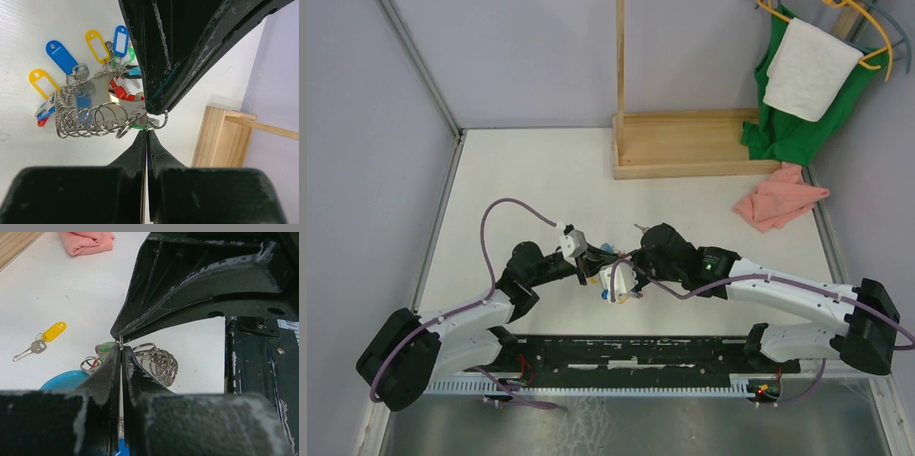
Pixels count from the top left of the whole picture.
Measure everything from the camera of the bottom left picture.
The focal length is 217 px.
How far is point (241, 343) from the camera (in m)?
0.371
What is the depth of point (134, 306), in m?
0.157
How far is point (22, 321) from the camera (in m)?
0.381
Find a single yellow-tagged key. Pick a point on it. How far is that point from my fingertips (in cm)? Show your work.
Where the fingertips would meet: at (121, 350), depth ≈ 14.9 cm
Single yellow-tagged key: at (52, 332), depth ≈ 36.4 cm
Ahead = object depth - fingertip depth = 36.4 - 14.9 = 21.5 cm
Right of the fingertips ≈ -12.0 cm
Down from the fingertips ≈ -0.2 cm
Straight-line distance = √(ahead² + right² + down²) = √(21.5² + (-12.0)² + (-0.2)²) = 24.6 cm
